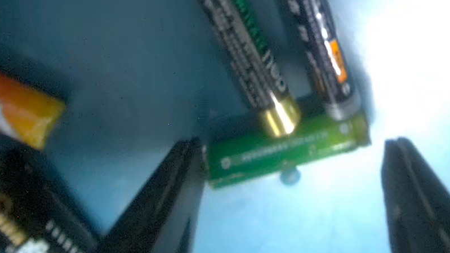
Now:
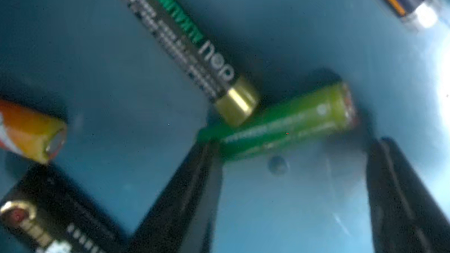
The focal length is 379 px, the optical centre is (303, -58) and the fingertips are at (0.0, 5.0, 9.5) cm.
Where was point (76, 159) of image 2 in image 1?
[66, 147]
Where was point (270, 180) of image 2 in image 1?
[282, 190]
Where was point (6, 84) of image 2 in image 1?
out of view
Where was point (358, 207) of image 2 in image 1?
[361, 221]
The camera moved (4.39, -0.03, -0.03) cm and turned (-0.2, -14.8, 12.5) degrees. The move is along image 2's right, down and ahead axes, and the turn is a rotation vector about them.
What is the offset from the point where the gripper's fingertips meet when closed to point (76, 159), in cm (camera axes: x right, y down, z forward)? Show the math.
In image 1: (66, 147)
Lens distortion: small
Without the rotation = (66, 147) rotated by (0.2, 14.8, -12.5) degrees = (228, 157)
Disparity in x = 228 - 76 = 152 px
Pixels from centre = 228 - 303 = -75 px
Depth = (focal length × move right - pixels from centre × move ahead) / disparity = (379 × 4.39 - (-75) × (-0.03)) / 152 = (1663.81 - 2.25) / 152 = 1661.56 / 152 = 10.9 cm
Right of the camera ≈ -6.5 cm
Down from the camera ≈ 5.9 cm
Offset = (right, down, depth) - fingertips = (-6.5, 5.9, 10.9) - (0.0, 5.0, 9.5) = (-6.5, 0.9, 1.4) cm
Is that point where the fingertips would close? no
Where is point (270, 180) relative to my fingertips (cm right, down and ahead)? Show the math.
In image 1: (282, 190)
Lens distortion: small
Without the rotation = (282, 190) rotated by (0.2, 14.8, -12.5) degrees = (437, 185)
Disparity in x = 437 - 270 = 167 px
Pixels from centre = 437 - 303 = 134 px
Depth = (focal length × move right - pixels from centre × move ahead) / disparity = (379 × 4.39 - 134 × (-0.03)) / 167 = (1663.81 - (-4.02)) / 167 = 1667.83 / 167 = 10.0 cm
Right of the camera ≈ -0.9 cm
Down from the camera ≈ 5.8 cm
Offset = (right, down, depth) - fingertips = (-0.9, 5.8, 10.0) - (0.0, 5.0, 9.5) = (-0.9, 0.8, 0.5) cm
Is that point where the fingertips would close? yes
